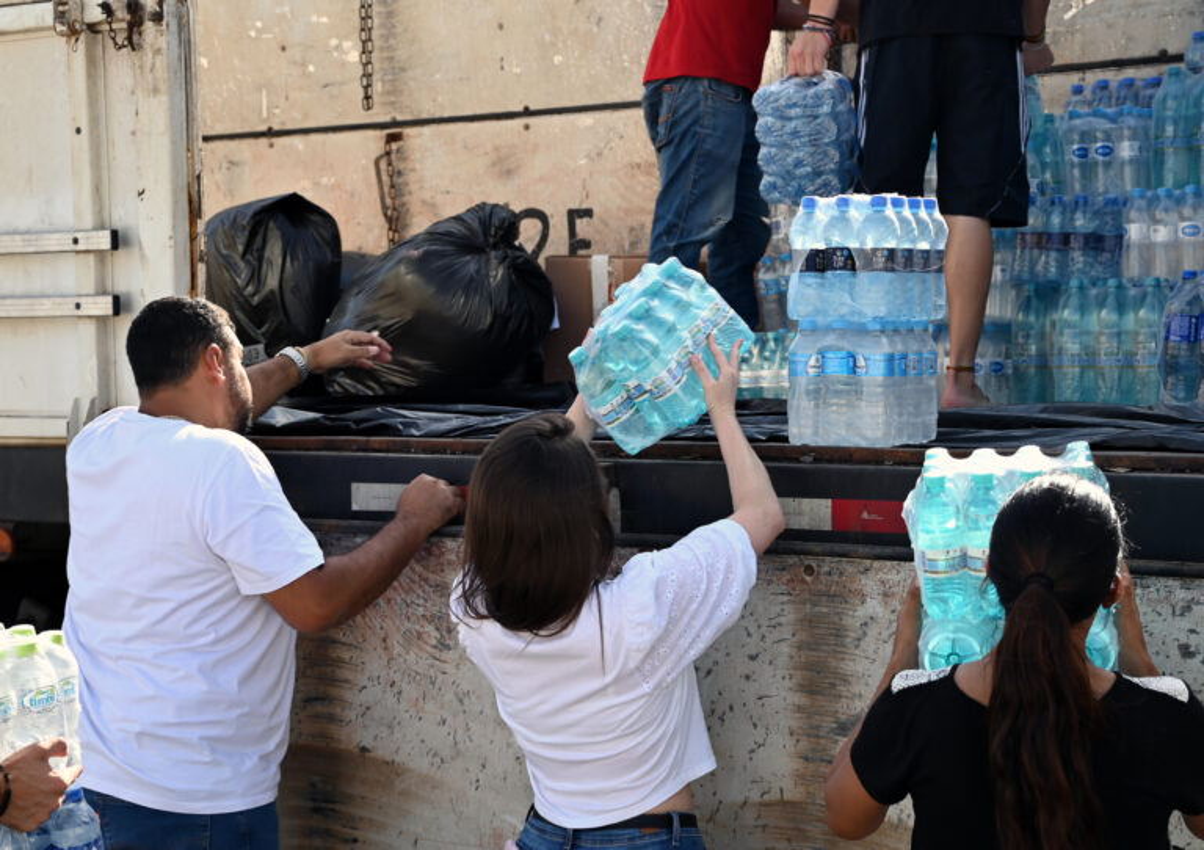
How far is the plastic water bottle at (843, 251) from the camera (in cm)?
291.2
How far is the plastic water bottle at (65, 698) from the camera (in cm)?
256.2
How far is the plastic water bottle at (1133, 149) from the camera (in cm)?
478.1
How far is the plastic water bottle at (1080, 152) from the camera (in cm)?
487.1
